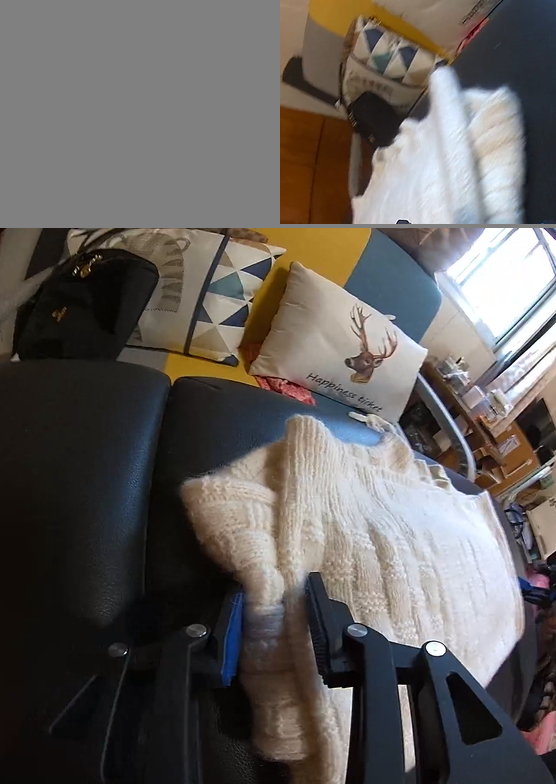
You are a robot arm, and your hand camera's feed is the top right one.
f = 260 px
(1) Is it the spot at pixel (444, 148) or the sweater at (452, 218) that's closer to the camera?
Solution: The sweater at (452, 218).
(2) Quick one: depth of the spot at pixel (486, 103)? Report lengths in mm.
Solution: 179 mm.
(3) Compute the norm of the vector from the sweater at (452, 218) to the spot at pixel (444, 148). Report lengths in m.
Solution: 0.052 m.
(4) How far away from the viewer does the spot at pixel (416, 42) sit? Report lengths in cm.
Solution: 84.0 cm.
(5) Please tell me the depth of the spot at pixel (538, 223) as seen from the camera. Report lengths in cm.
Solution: 13.4 cm.
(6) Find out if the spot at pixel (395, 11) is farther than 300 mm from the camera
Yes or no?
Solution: Yes.
